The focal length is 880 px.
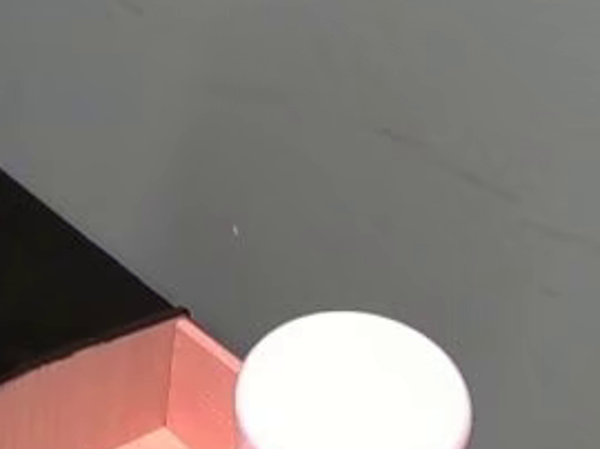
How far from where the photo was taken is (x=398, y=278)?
45.8 centimetres

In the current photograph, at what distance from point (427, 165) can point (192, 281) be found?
8.75 inches

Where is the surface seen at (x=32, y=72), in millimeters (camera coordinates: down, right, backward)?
(-119, -209, -677)

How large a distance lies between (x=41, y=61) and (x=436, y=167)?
14.59 inches

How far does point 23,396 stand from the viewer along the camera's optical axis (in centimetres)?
30.2

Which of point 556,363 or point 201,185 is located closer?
point 556,363

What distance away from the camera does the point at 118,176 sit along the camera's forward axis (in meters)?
0.625

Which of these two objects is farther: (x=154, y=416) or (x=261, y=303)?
(x=261, y=303)

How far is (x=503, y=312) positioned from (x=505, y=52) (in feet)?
0.397

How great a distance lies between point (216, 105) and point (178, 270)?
12.8cm

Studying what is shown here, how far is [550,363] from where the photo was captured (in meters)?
0.404

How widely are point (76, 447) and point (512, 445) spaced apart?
8.46 inches

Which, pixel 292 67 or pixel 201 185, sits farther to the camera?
pixel 201 185

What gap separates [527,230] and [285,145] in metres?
0.156

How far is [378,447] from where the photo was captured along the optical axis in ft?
0.388

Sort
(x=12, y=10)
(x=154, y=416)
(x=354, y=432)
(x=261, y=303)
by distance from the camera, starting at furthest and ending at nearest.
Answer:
1. (x=12, y=10)
2. (x=261, y=303)
3. (x=154, y=416)
4. (x=354, y=432)

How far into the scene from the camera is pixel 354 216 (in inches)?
18.51

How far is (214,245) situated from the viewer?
56.4cm

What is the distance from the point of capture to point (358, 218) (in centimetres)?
46.9

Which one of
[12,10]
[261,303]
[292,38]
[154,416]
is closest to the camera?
[154,416]

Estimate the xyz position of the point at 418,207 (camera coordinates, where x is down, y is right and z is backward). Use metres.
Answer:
(-0.008, 0.059, -0.437)

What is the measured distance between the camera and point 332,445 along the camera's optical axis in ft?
0.387

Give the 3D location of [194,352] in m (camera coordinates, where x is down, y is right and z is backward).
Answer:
(0.049, -0.041, -0.337)
